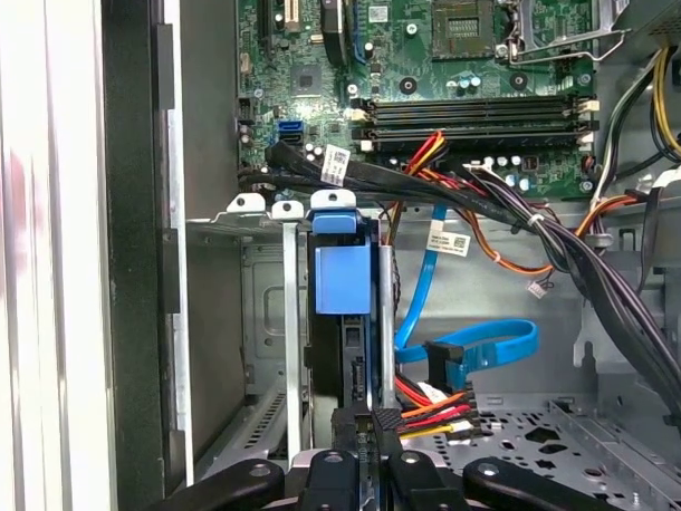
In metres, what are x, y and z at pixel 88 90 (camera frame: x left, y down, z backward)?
(0.197, -0.129, -0.342)

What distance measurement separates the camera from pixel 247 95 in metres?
0.31

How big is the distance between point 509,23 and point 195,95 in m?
0.22

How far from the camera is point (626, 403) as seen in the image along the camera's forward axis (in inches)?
10.79

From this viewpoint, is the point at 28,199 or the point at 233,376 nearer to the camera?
the point at 233,376

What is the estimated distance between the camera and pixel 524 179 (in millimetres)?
302

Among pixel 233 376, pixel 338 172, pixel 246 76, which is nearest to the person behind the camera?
pixel 338 172

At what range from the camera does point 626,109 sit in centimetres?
29.2

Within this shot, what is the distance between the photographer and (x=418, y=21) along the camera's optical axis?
0.31 m

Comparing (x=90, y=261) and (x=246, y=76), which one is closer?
(x=246, y=76)

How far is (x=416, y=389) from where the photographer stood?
0.741 feet

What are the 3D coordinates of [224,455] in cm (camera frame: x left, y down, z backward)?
(5.6, 9.8, -21.3)

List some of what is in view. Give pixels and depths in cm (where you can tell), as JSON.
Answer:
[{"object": "disk", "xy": [341, 279], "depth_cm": 17.1}, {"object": "red-yellow wire connector", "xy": [459, 426]}]

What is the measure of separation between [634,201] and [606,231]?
2.3 cm

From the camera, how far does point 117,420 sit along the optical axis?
0.524 ft

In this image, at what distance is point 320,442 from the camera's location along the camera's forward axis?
0.18 m

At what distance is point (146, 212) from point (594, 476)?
0.24 meters
